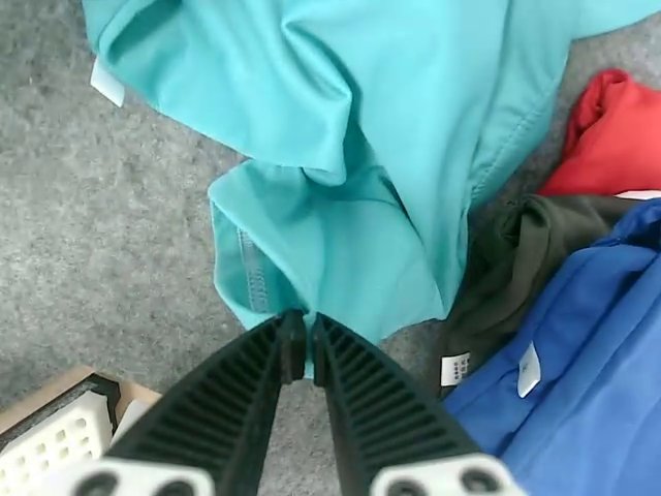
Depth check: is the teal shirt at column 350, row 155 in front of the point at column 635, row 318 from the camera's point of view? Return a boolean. False
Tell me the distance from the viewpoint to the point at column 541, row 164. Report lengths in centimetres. I'd estimate 23.2 centimetres.
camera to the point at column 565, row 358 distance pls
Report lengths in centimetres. Close to 17.3 centimetres.
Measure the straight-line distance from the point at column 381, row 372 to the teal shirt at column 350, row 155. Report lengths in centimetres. They're about 10.9 centimetres apart.
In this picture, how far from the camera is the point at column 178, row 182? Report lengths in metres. It's about 0.208 metres away.
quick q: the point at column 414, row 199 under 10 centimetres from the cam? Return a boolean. False
